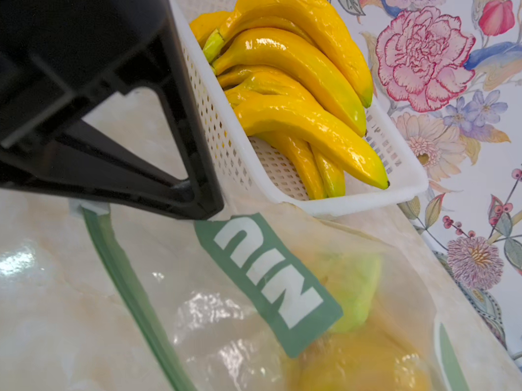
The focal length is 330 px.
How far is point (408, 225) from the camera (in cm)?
54.3
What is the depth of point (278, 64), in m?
0.389
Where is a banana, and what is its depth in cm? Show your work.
Position in the image: (274, 47)
Edge pixels: (230, 44), (358, 99)
Apparent size = √((358 - 230)² + (99 - 44)²) = 139 px
Real size ≈ 16.0 cm
Depth = focal length · real size / apparent size = 330 · 16.0 / 139 = 38.0 cm
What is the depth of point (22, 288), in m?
0.232
